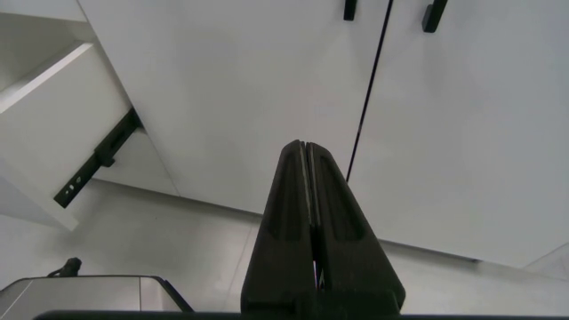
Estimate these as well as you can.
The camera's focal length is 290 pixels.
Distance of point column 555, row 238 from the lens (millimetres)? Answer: 514
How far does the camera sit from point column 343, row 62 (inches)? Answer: 14.6
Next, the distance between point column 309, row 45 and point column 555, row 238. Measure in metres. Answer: 0.552
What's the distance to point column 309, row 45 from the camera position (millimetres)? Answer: 364
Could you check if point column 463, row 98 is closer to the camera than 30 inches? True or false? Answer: true
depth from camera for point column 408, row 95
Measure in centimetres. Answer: 37.7
